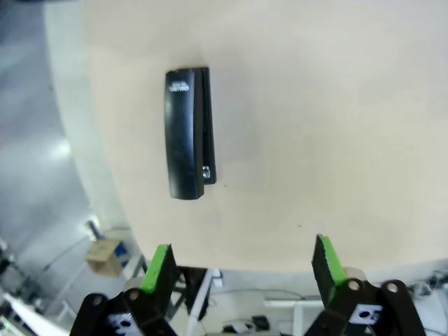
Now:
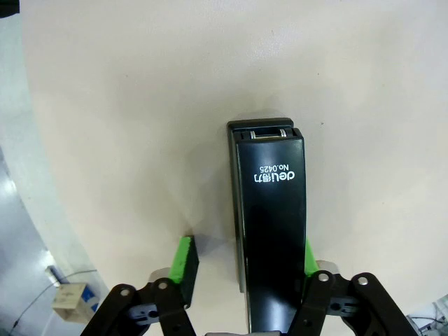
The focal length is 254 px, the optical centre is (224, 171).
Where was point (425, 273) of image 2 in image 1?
[407, 246]
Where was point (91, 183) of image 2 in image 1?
[136, 147]
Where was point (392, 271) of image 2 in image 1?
[366, 235]
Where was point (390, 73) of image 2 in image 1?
[327, 68]
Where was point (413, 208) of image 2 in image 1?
[372, 176]
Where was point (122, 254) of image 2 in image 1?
[153, 197]
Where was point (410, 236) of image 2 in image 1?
[376, 203]
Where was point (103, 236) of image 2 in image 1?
[142, 184]
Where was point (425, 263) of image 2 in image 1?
[404, 235]
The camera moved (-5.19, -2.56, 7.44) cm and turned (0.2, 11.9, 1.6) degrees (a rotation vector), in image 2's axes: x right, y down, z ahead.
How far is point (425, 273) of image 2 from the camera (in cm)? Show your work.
Same point in image 1: (407, 246)
Lens distortion: too large to triangulate
Depth by eye ≈ 18.8 cm
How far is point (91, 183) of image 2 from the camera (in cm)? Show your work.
Same point in image 1: (136, 147)
Lens distortion: too large to triangulate
Depth by eye ≈ 13.3 cm
